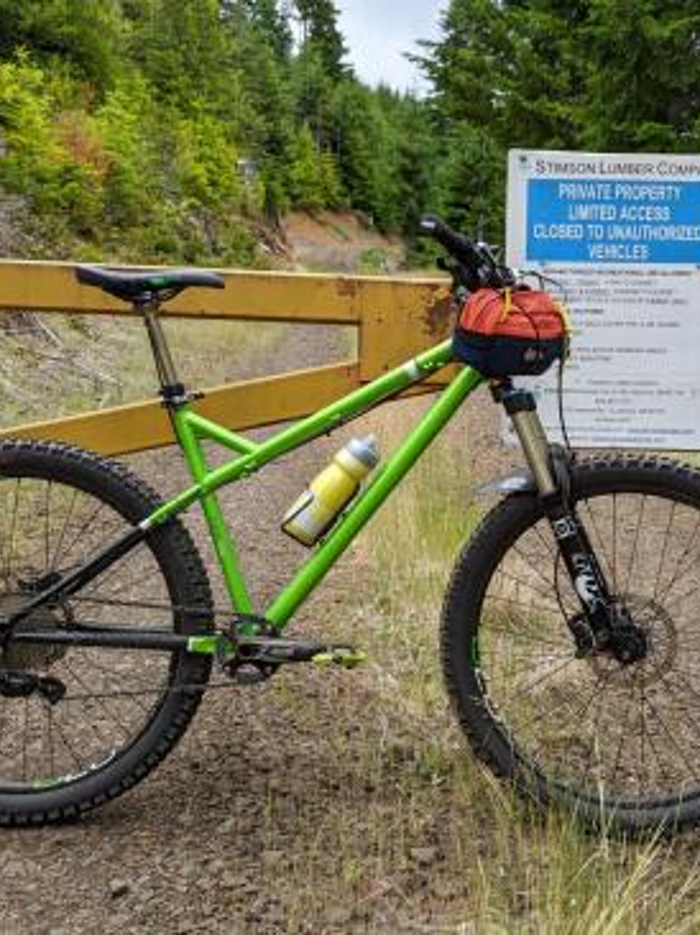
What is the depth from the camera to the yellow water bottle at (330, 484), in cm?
277.0
